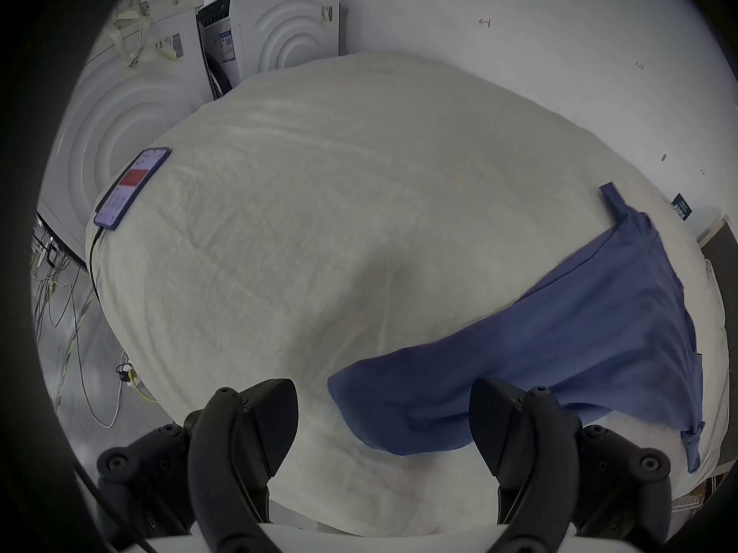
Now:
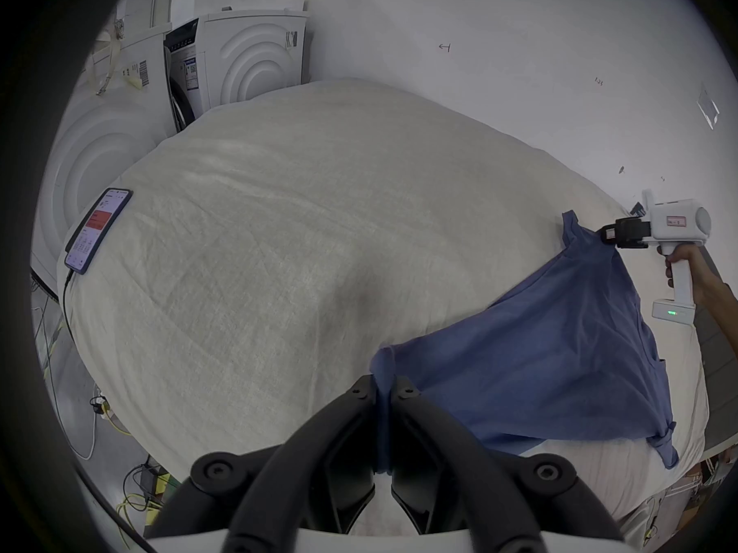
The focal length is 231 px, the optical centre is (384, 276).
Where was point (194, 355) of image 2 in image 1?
[238, 298]
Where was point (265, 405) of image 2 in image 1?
[323, 355]
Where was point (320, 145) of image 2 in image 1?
[373, 103]
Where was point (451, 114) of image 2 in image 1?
[495, 88]
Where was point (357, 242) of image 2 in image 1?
[424, 187]
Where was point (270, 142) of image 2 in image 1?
[319, 100]
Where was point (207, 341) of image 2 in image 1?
[255, 282]
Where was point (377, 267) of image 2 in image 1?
[448, 212]
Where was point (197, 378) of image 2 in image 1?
[239, 325]
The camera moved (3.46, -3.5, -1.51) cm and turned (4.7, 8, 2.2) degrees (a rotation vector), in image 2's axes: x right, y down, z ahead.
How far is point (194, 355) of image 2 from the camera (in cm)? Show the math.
Match in image 1: (238, 298)
Lens distortion: too large to triangulate
Depth by eye ≈ 14.7 cm
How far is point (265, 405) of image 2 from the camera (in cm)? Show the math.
Match in image 1: (323, 355)
Lens distortion: too large to triangulate
Depth by eye ≈ 14.4 cm
